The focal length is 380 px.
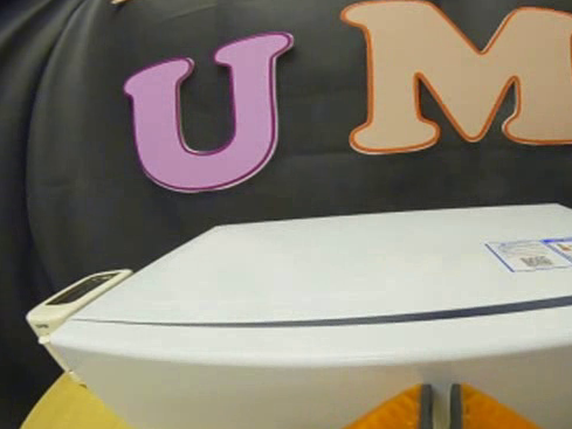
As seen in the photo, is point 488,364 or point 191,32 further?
point 191,32

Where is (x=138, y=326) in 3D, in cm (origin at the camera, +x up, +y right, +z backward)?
(-6.1, -8.4, -18.2)

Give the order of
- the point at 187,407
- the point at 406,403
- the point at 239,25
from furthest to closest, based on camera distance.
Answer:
the point at 239,25
the point at 187,407
the point at 406,403

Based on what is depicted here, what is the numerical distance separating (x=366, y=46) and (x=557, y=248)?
0.395 metres

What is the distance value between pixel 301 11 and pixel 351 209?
33.7 cm

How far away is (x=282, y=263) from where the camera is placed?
9.49 inches

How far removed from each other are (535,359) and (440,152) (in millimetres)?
410

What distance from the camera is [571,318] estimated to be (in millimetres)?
113

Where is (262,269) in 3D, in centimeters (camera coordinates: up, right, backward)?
(-3.8, -1.6, -23.5)

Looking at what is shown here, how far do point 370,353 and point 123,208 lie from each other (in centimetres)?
59.9

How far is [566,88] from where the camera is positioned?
15.27 inches

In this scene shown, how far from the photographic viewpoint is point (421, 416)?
0.102 meters

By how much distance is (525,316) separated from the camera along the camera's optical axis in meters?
0.124

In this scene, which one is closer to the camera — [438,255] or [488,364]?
[488,364]

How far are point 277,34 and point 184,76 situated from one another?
15.7cm

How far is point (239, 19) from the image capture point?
0.488 m

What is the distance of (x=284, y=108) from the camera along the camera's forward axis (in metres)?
0.507

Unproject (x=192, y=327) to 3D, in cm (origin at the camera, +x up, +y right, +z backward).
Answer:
(-5.8, -4.9, -17.2)

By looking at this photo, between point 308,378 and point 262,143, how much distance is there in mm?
436

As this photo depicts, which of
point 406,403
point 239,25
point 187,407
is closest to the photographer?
point 406,403

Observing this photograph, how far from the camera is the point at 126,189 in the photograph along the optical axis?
2.008ft

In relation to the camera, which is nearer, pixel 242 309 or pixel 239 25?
pixel 242 309

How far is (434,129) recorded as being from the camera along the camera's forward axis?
0.461 metres
